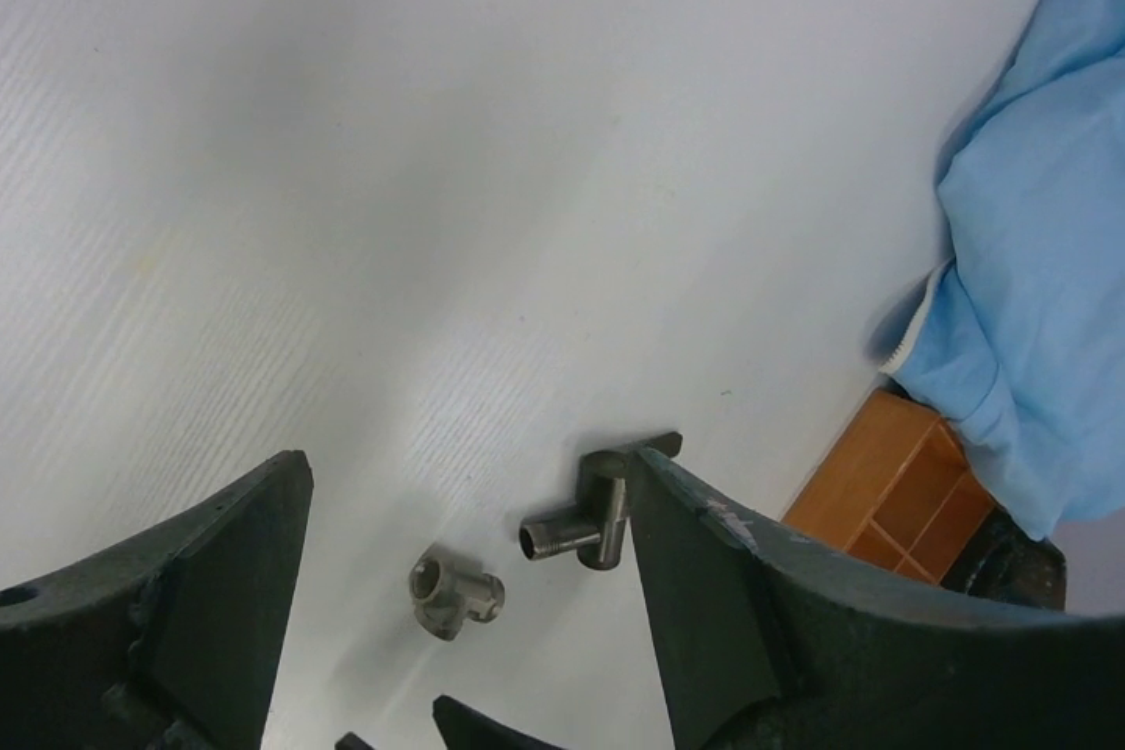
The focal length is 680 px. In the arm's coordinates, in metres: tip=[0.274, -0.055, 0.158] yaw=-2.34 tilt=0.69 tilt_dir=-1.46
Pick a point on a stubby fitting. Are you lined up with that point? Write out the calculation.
Stubby fitting: at (453, 594)
Spot straight below the gripper: (298, 306)
Error right in the image: about 0.059 m
Error up in the image: about -0.153 m
Image right, in the arm's axes = (cos(yaw), sin(yaw)) = (cos(-2.34), sin(-2.34)) = (-0.696, -0.718)
Image up, in the arm's axes = (-sin(yaw), cos(yaw)) = (0.718, -0.696)
Move = error right * image right + error up * image up = 0.059 * (-0.696, -0.718) + (-0.153) * (0.718, -0.696) = (-0.151, 0.064) m
Target = tip + move = (0.274, -0.055) + (-0.151, 0.064) = (0.123, 0.009) m
Distance to move = sqrt((-0.151)^2 + 0.064^2) = 0.164 m
Lined up (within 0.02 m)? 0.164 >= 0.02, so no
